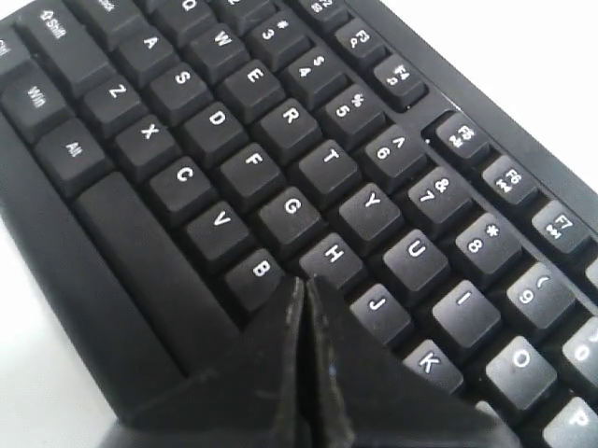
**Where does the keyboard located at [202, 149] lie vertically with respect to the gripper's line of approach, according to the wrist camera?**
Roughly 4.0 centimetres up.

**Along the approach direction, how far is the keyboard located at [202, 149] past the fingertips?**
Estimated 3.9 centimetres.

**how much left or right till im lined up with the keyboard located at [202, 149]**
Roughly 3.1 centimetres left for the keyboard located at [202, 149].

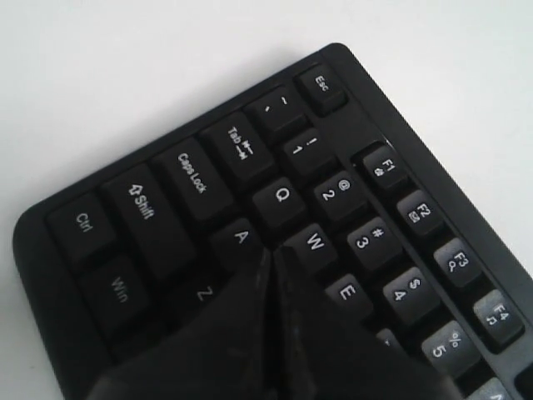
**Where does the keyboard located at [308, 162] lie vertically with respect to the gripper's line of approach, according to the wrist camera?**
Roughly 3.1 centimetres up.

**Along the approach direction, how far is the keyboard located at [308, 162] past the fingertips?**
Estimated 3.5 centimetres.

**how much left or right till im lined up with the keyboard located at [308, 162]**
Roughly 1.4 centimetres right for the keyboard located at [308, 162].

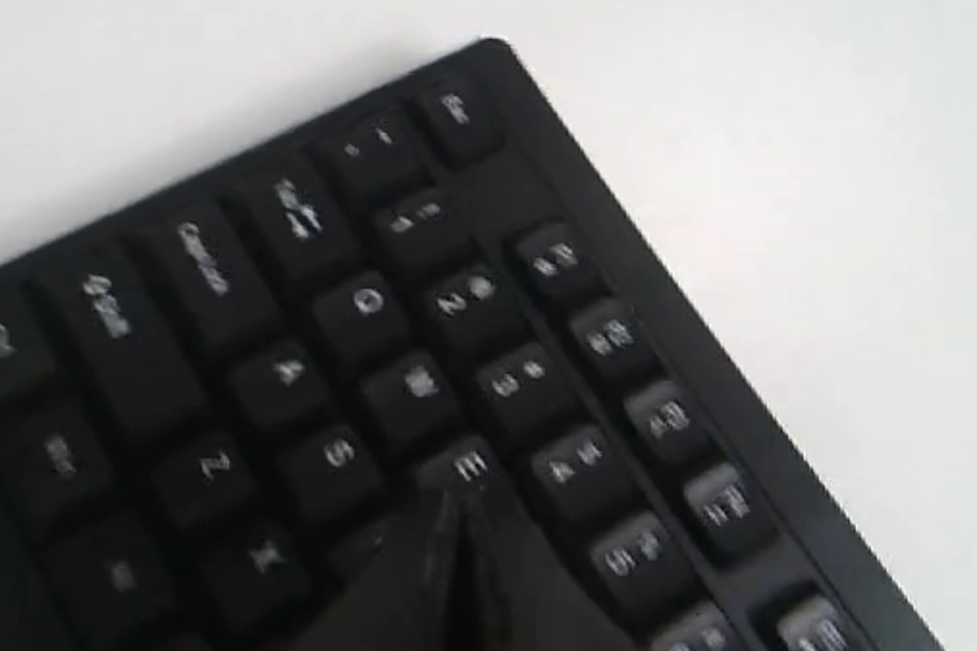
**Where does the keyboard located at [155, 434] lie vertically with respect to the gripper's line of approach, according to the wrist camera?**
Roughly 0.1 centimetres up.

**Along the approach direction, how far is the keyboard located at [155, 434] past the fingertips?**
Estimated 5.0 centimetres.

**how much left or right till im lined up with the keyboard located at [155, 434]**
Roughly 5.2 centimetres left for the keyboard located at [155, 434].

